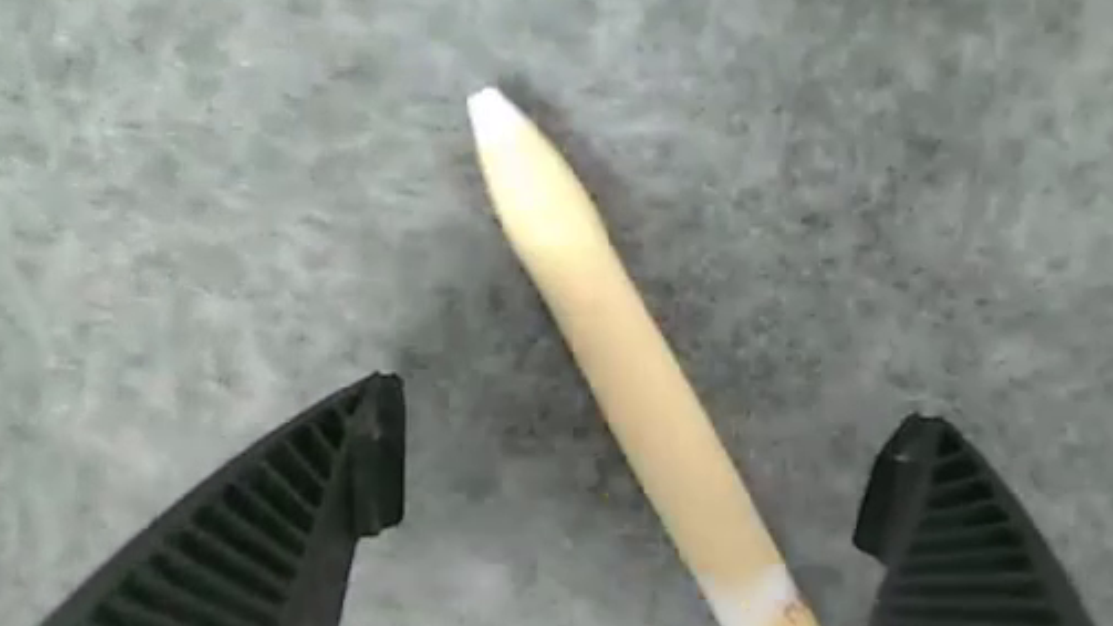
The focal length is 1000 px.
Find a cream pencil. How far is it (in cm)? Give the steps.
Position in the image: (583, 279)
Opposite edges: (621, 448), (701, 405)
Size in the image = √((701 - 621)² + (448 - 405)²) = 91 px
Real size ≈ 1.1 cm
Distance from the camera = focal length · real size / size in the image = 1000 · 1.1 / 91 = 12.1 cm
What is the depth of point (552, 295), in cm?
12.3
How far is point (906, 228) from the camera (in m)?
0.132
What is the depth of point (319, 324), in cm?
12.8
